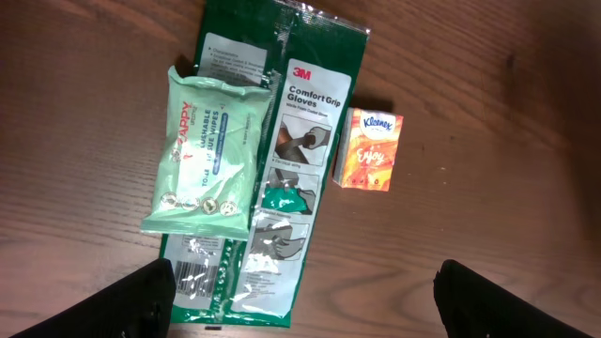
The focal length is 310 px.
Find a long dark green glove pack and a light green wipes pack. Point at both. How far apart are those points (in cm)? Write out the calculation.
Long dark green glove pack: pixel (276, 46), depth ≈ 25.0 cm
Light green wipes pack: pixel (216, 111), depth ≈ 22.6 cm
Offset in the image plane ≈ 7.2 cm
Depth offset = 25.0 − 22.6 = 2.4 cm
Distance = √(offset in the image plane² + depth offset²) = √(7.2² + 2.4²) = 7.6 cm
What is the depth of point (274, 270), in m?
0.290
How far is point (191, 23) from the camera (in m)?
0.239
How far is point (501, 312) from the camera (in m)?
0.064
